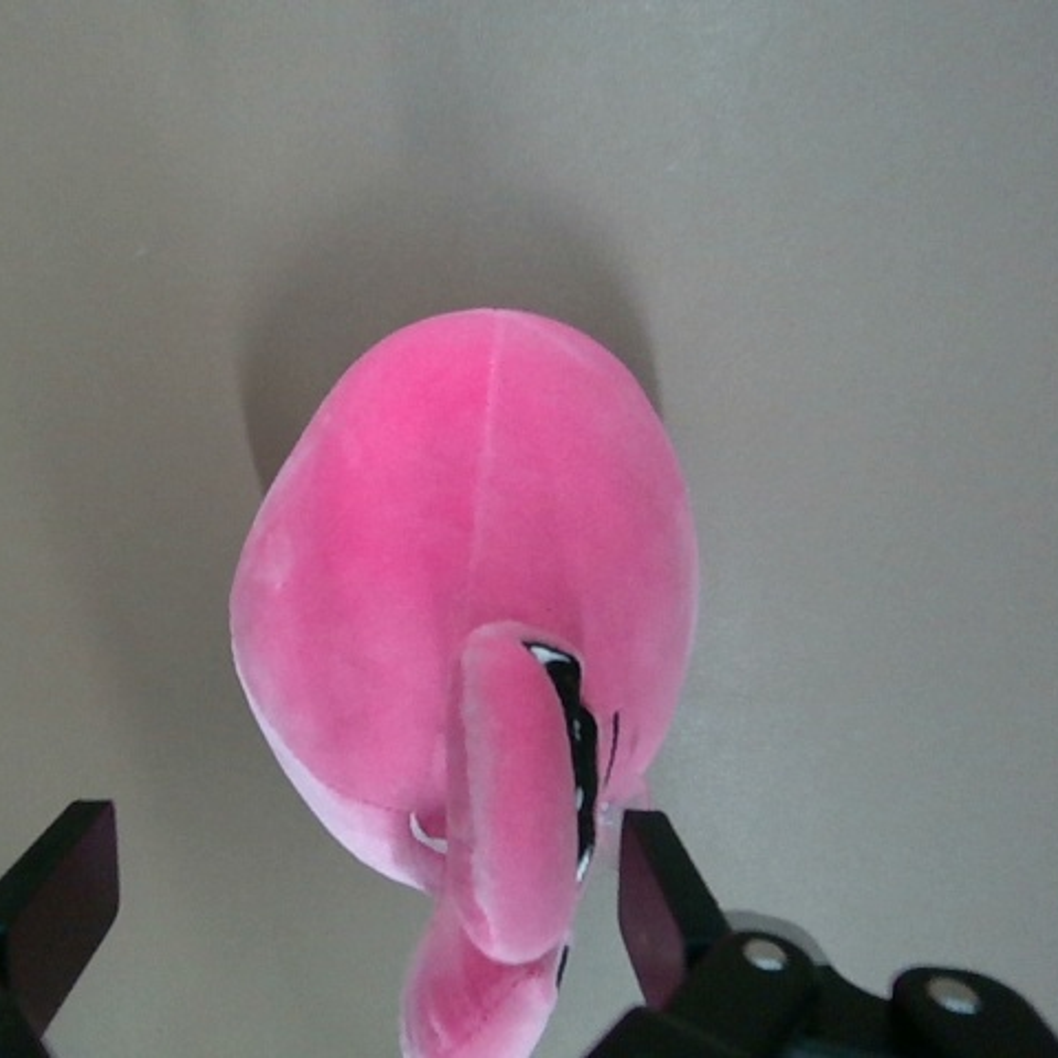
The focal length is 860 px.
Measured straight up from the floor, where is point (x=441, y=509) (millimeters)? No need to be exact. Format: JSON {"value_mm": 108}
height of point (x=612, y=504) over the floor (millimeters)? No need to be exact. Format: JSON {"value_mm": 92}
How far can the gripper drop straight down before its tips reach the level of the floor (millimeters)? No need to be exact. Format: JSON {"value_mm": 182}
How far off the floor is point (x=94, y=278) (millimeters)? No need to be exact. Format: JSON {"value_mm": 0}
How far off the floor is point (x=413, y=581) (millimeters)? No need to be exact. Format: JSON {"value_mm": 122}
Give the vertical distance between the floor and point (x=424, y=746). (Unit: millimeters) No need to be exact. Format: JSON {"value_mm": 139}
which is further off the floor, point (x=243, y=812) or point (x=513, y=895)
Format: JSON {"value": "point (x=513, y=895)"}
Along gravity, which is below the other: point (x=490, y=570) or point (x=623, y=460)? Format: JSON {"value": "point (x=623, y=460)"}
